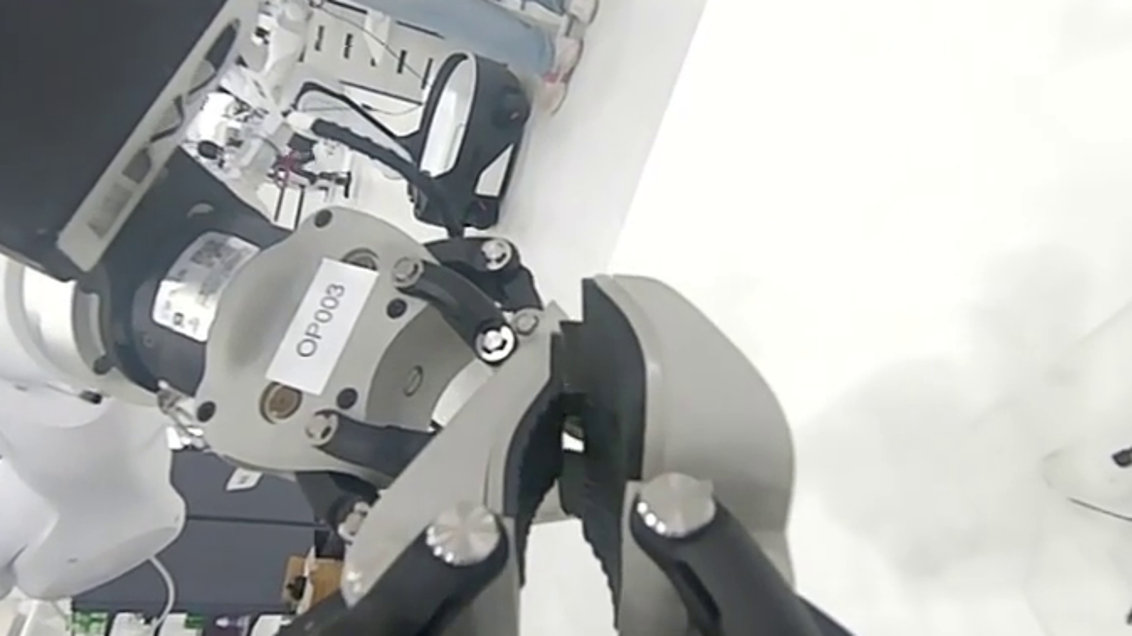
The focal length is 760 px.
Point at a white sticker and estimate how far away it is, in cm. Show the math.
Pixel: (320, 330)
Edges: (293, 387), (351, 266)
Size in the image = sqrt((351 - 293)**2 + (387 - 266)**2) = 134 px
True size ~ 3.4 cm
Distance from the camera = focal length * true size / size in the image = 760 * 3.4 / 134 = 19.3 cm
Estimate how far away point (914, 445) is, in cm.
28.9
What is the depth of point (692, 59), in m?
0.502
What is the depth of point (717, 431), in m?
0.100
